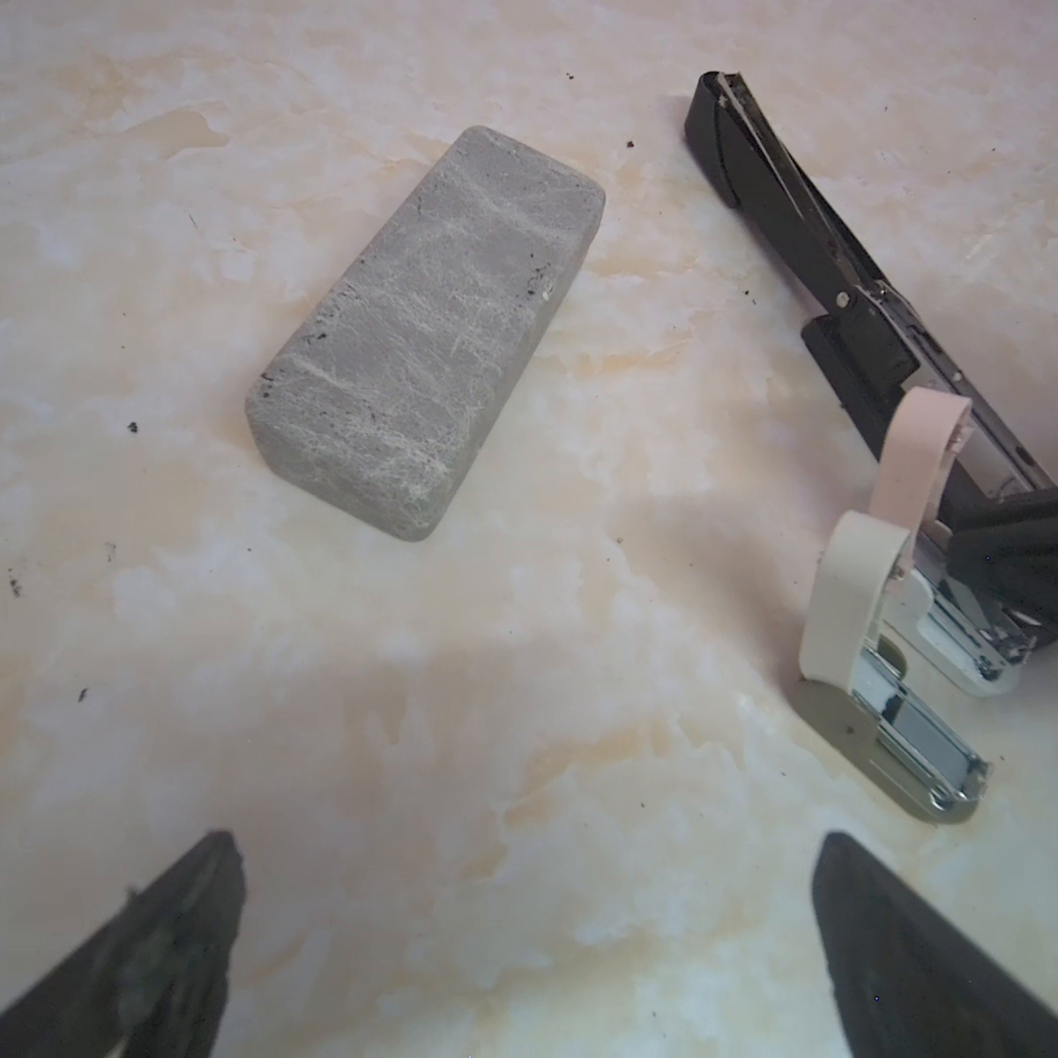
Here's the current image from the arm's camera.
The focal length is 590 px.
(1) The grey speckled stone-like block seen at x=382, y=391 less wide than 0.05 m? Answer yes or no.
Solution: No
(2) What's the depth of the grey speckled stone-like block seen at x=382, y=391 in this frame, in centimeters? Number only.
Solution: 18.6
